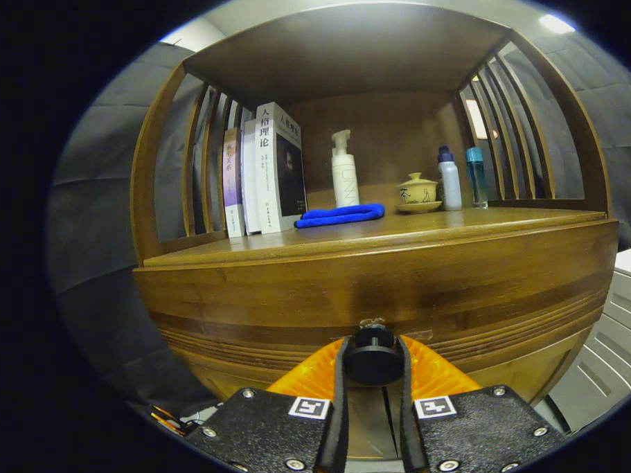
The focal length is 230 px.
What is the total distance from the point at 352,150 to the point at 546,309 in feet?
1.635

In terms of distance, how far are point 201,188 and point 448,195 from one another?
0.431 meters

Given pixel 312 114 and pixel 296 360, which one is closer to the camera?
pixel 296 360

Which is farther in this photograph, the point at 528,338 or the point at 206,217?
the point at 206,217

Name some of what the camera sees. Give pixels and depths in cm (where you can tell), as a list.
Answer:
- blue bottle (476,176): 34.6 cm
- drawer knob (372,362): 11.0 cm
- folded blue cloth (340,215): 36.1 cm
- countertop (408,230)
- white pump bottle (345,170): 38.7 cm

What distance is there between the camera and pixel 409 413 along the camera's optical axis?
53mm

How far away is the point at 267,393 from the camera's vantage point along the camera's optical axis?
2.84 inches

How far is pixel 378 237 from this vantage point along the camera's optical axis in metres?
0.150

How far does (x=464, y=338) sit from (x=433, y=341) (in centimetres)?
2.6

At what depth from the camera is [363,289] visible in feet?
0.475

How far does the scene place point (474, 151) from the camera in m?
0.332

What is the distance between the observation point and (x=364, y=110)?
1.509 ft

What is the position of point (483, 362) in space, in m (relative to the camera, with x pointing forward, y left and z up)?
(0.119, -0.130, -0.122)

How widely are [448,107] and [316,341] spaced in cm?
60.9

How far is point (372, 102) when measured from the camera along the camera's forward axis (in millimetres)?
451

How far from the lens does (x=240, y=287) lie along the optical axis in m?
0.170

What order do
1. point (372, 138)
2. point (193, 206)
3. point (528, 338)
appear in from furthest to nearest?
1. point (372, 138)
2. point (193, 206)
3. point (528, 338)

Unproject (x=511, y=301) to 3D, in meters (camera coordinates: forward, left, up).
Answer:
(0.115, -0.143, -0.057)
